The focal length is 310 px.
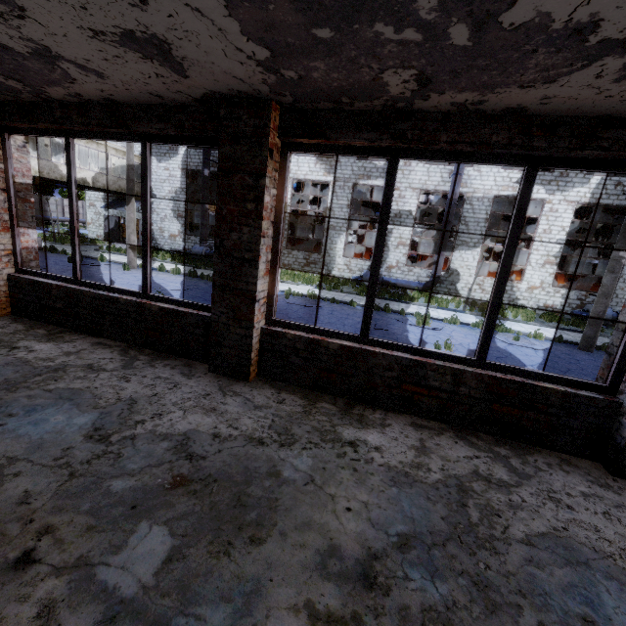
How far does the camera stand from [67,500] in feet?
6.88

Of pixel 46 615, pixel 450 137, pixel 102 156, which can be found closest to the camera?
pixel 46 615

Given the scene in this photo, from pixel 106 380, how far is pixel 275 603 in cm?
305

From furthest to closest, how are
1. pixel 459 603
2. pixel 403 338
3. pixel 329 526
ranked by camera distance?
1. pixel 403 338
2. pixel 329 526
3. pixel 459 603

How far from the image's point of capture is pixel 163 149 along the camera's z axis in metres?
25.2

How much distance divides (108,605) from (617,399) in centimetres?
441

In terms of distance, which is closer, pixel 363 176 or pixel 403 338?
pixel 403 338

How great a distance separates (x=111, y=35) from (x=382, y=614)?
430 centimetres

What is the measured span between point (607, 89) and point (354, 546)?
368 centimetres

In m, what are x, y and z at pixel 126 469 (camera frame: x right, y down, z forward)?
(-1.44, 1.20, 2.41)

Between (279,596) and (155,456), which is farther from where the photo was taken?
(155,456)

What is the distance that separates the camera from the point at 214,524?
206 centimetres

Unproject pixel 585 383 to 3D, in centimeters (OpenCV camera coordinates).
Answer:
(282, 73, 324)

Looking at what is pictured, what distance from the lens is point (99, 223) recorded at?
93.0 ft

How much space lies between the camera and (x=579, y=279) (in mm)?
21984

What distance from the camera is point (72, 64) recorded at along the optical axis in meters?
2.99

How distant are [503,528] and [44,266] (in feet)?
65.3

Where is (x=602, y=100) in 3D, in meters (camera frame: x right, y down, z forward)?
(2.26, -1.66, 2.45)

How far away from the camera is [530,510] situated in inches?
99.0

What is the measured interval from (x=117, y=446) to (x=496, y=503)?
3156 mm

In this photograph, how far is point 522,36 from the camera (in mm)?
1864

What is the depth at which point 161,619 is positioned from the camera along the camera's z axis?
60.6 inches

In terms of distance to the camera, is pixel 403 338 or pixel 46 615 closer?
pixel 46 615
